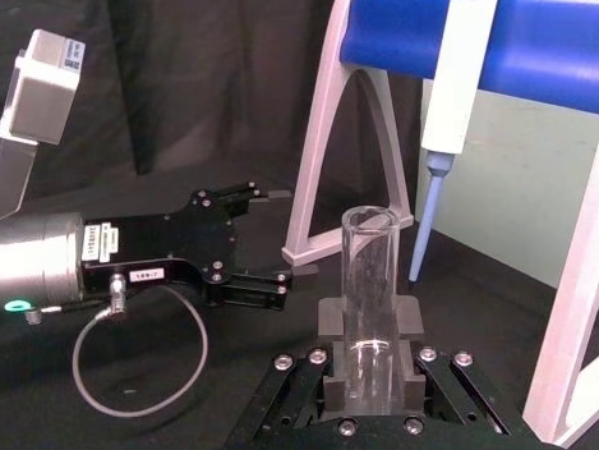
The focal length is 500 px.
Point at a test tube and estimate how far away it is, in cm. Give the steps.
Position in the image: (365, 311)
Opposite edges: (344, 311), (395, 310)
Span in the image = √((395 − 344)² + (311 − 310)²) = 51 px
True span ≈ 1.5 cm
Depth = focal length × true span / span in the image = 500 × 1.5 / 51 = 14.7 cm
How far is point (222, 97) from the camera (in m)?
0.797
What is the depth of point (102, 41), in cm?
66.1
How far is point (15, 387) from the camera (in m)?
0.368
